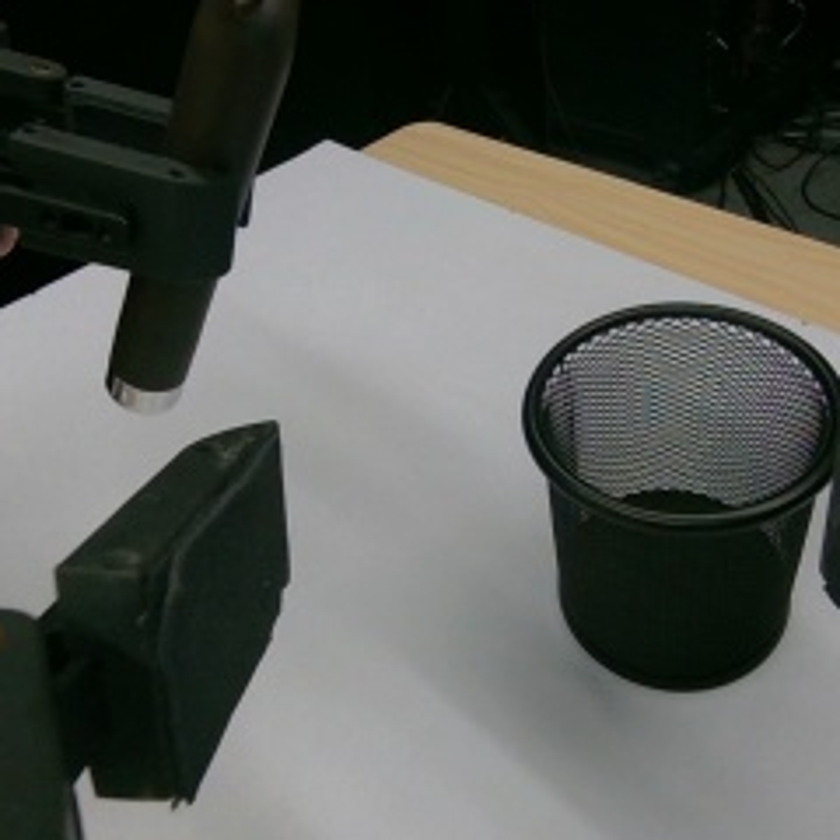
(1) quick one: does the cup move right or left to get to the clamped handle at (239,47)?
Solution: left
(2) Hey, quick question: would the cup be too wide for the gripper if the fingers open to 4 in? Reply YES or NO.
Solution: NO.
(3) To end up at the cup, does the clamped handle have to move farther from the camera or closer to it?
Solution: farther
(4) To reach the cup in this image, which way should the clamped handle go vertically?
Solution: down
